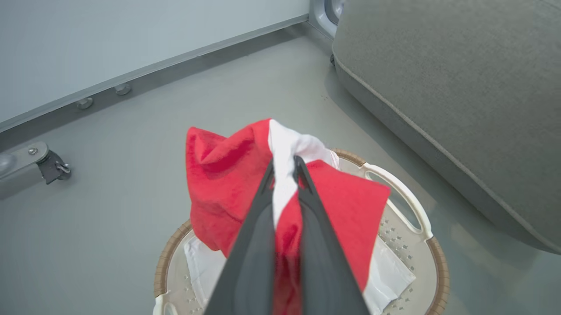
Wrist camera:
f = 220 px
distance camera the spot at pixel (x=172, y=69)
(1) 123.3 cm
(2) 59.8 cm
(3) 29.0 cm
2
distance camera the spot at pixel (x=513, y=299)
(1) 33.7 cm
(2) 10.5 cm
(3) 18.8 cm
1
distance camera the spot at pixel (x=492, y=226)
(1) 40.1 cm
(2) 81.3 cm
1
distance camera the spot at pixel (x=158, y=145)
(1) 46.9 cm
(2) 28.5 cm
1
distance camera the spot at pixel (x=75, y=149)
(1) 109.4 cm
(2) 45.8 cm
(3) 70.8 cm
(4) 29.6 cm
2
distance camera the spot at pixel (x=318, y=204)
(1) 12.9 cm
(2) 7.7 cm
2
